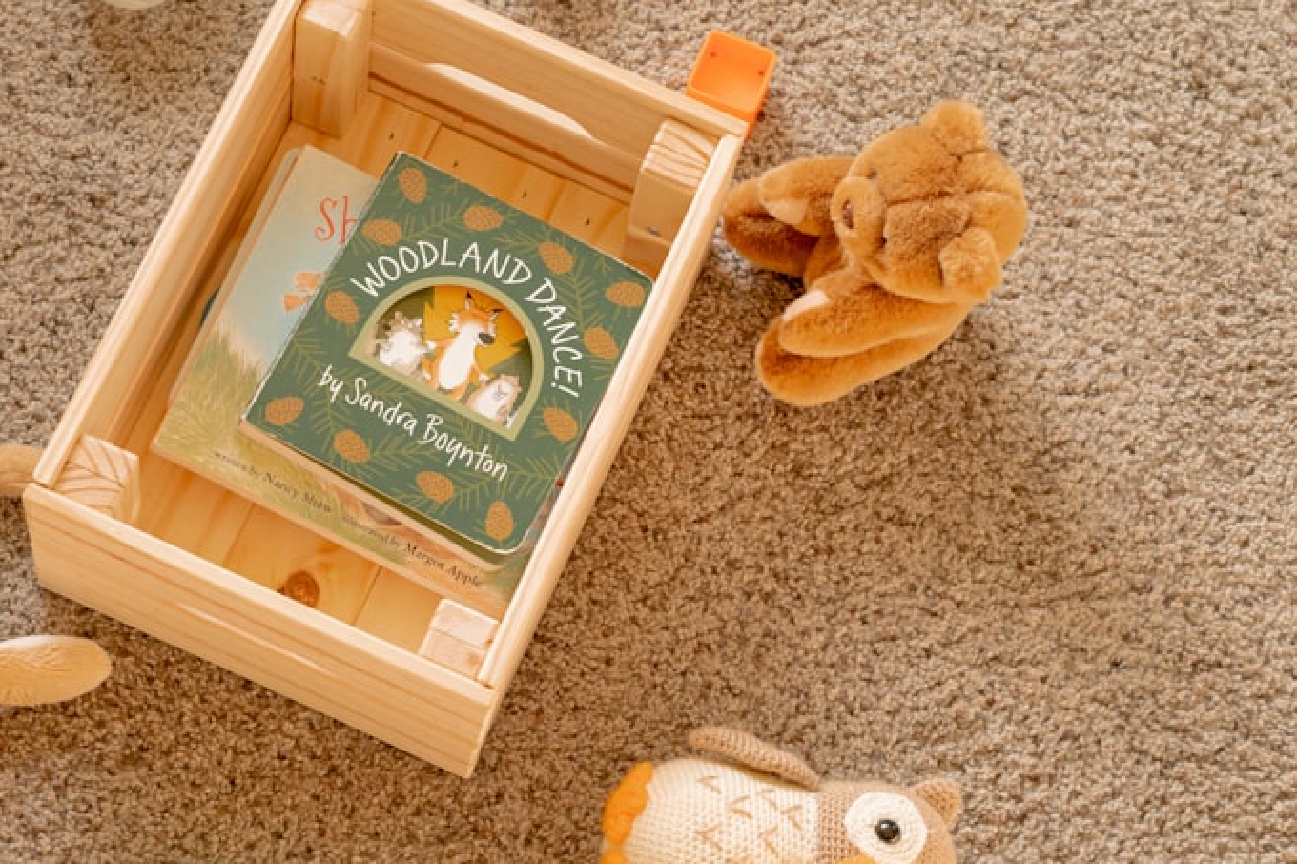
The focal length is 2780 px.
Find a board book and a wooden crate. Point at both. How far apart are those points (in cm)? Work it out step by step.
Board book: pixel (247, 361), depth ≈ 141.0 cm
Wooden crate: pixel (369, 111), depth ≈ 150.5 cm
Difference across the image ≈ 14.9 cm
Depth difference = 150.5 − 141.0 = 9.5 cm
Straight-line distance = √(difference across the image² + depth difference²) = √(14.9² + 9.5²) = 17.7 cm
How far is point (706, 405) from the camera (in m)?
1.52
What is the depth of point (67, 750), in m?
1.46
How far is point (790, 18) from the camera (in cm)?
157.7
